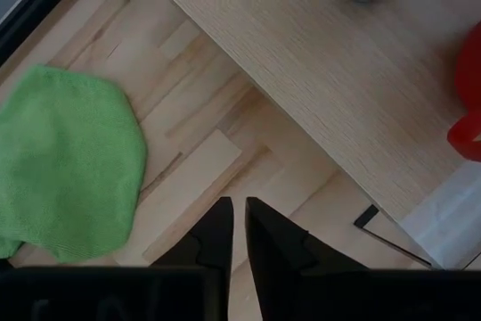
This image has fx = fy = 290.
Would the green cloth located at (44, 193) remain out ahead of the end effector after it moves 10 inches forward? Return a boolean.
false
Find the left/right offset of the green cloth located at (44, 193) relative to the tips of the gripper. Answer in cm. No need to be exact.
20 centimetres left
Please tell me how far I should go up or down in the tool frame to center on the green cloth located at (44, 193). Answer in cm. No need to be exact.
8 centimetres down
